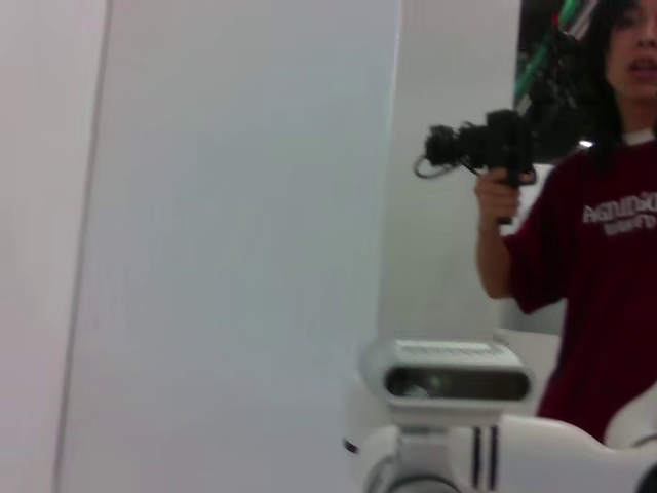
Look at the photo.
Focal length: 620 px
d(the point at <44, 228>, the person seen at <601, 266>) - 88.0 centimeters
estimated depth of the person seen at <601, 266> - 108.8 centimeters
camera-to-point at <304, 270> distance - 83.8 centimeters
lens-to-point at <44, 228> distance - 75.3 centimeters
